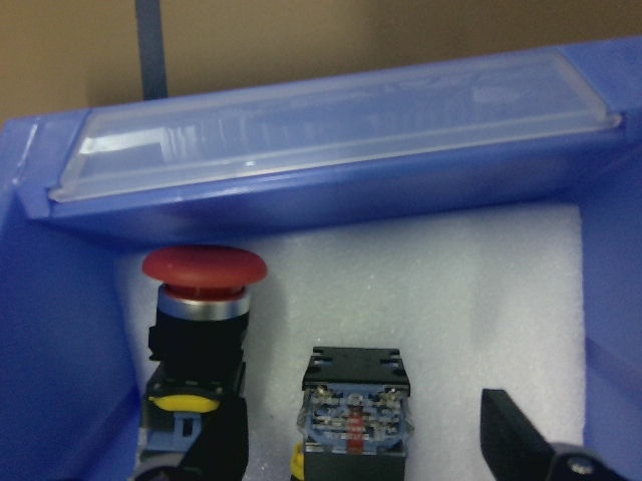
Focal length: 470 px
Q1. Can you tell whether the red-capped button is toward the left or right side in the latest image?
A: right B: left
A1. B

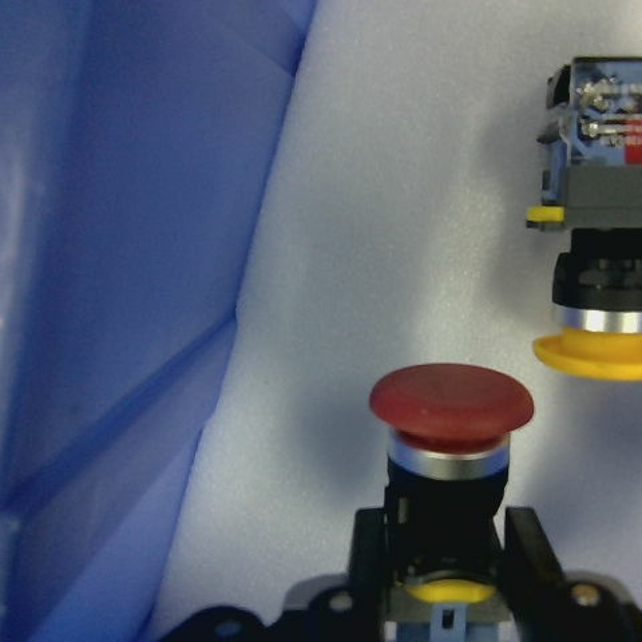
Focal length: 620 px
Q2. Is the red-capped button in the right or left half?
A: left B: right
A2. B

